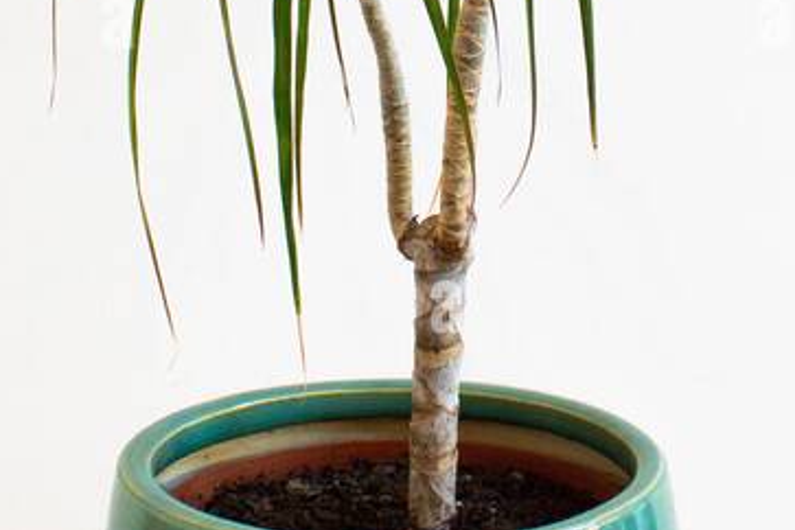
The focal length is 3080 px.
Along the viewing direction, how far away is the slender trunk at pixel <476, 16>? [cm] That's 88.9 cm.
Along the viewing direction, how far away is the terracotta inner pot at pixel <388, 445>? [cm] That's 99.3 cm.
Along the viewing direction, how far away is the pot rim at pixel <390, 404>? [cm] That's 99.3 cm.
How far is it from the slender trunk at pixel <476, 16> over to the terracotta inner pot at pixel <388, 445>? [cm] Approximately 18.1 cm.
